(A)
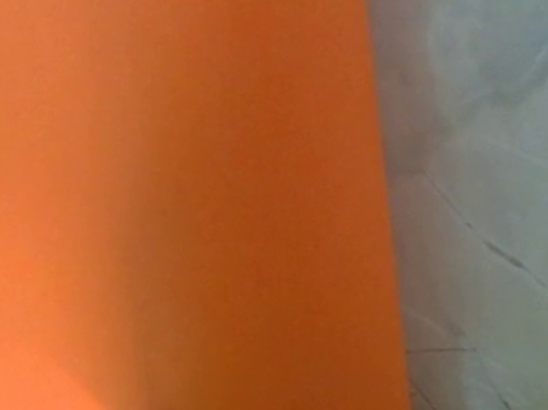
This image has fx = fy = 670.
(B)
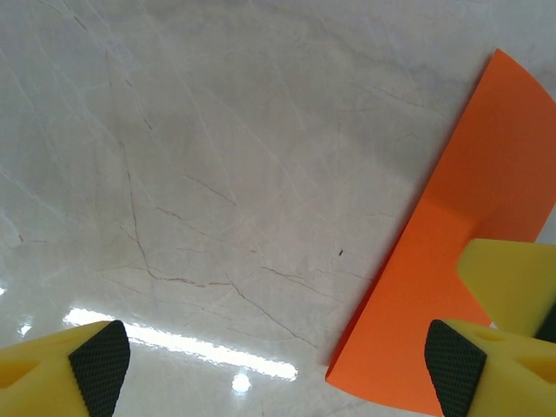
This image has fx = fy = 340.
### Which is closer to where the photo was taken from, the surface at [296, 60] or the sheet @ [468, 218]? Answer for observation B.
the surface at [296, 60]

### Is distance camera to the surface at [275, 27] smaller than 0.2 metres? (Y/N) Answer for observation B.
Y

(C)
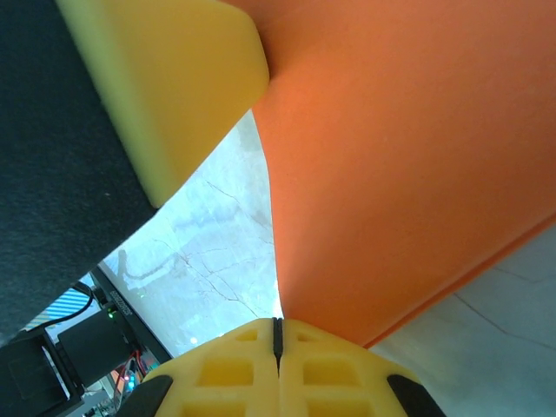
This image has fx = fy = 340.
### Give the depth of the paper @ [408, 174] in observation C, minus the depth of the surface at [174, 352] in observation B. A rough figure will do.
-0.09 metres

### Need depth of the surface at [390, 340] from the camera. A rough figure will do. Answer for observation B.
approximately 0.19 metres

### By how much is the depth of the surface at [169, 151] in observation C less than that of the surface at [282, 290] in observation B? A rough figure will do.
0.11 metres

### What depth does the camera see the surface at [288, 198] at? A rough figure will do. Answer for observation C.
approximately 0.09 metres

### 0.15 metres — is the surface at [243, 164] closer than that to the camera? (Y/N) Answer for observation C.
Y

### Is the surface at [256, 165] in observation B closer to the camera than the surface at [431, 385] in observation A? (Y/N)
N

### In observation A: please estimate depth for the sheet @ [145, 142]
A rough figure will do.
approximately 0.09 metres

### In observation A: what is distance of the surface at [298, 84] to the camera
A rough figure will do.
approximately 0.08 metres

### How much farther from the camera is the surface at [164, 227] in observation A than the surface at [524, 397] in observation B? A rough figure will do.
0.03 metres

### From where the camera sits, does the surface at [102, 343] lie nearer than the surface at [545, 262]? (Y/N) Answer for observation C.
N

